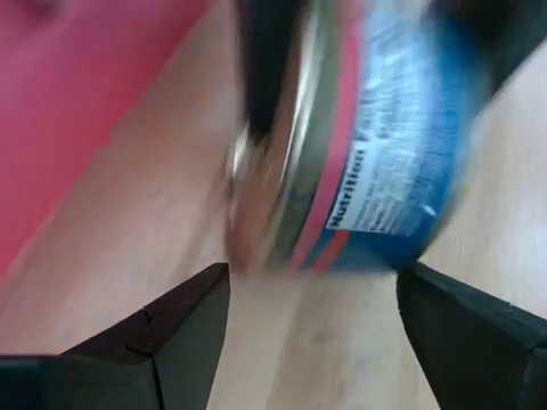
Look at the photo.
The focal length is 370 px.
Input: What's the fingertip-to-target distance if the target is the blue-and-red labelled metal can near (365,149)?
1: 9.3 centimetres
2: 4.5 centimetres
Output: 2
